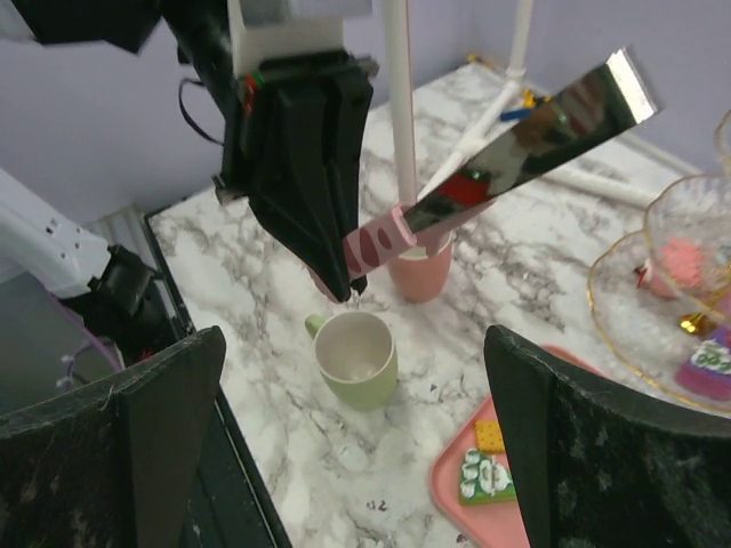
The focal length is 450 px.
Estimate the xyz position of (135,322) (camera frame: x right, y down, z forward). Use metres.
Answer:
(-0.278, 0.054, 0.529)

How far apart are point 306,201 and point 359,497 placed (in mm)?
340

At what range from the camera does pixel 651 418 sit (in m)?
0.069

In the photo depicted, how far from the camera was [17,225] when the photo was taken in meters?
0.417

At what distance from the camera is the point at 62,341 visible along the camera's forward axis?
61.8 centimetres

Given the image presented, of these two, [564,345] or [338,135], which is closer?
[338,135]

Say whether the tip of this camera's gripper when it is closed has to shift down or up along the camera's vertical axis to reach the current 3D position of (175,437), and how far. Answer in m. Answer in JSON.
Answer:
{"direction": "down", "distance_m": 0.021}

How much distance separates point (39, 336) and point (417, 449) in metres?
0.552

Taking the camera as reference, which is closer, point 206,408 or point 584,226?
point 206,408

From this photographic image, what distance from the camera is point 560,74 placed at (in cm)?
78.9

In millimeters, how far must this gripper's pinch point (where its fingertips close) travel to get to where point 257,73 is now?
132

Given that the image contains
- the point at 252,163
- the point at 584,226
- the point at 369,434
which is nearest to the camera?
the point at 252,163

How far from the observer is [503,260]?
1.983 feet

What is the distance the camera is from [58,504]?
0.071 metres

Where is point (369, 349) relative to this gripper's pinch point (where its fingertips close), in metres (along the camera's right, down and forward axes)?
(0.006, 0.062, 0.356)

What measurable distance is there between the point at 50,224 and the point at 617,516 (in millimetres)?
523

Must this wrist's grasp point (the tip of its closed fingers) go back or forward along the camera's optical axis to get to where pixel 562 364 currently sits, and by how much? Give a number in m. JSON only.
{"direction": "back", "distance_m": 0.045}

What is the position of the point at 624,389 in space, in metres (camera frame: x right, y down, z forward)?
(0.051, 0.022, 0.088)

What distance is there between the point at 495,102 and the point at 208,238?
0.541 metres

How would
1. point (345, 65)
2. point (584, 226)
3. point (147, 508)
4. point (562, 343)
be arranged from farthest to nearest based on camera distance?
point (584, 226) > point (562, 343) > point (345, 65) > point (147, 508)

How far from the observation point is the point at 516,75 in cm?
78.8

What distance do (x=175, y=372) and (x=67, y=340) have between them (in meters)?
0.628

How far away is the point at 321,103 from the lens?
0.688 ft

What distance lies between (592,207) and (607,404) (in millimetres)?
638

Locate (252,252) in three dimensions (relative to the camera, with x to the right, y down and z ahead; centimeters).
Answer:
(-17.5, -3.7, 67.4)

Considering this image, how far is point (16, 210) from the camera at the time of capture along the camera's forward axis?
417 mm

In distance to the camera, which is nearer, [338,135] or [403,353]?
[338,135]
